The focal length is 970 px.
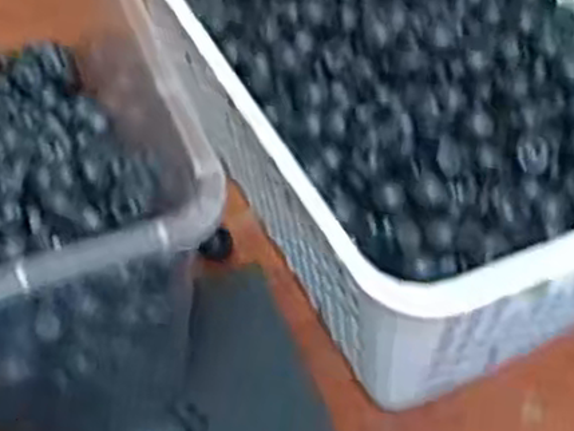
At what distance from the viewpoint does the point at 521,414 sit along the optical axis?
1.450ft

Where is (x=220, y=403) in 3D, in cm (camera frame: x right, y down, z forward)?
(-3.0, 8.5, 44.7)

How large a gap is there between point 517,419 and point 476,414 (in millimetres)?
18

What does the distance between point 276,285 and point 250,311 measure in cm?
1.8

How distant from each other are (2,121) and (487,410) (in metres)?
0.288

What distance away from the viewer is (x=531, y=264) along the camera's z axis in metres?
0.353

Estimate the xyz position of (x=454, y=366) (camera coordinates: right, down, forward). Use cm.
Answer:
(7.1, 6.4, 41.1)

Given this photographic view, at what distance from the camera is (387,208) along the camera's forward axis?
391mm

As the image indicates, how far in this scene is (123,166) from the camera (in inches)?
16.06

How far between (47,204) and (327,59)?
0.138m

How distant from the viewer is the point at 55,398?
0.391 m

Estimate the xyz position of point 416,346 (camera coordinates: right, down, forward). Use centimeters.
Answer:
(5.3, 5.2, 39.2)

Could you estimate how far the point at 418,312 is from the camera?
0.349m

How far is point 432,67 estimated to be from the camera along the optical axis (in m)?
0.427

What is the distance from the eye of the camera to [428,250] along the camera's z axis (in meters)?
0.378

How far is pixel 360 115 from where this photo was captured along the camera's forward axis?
0.422 m

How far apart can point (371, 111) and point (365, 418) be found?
0.138 m
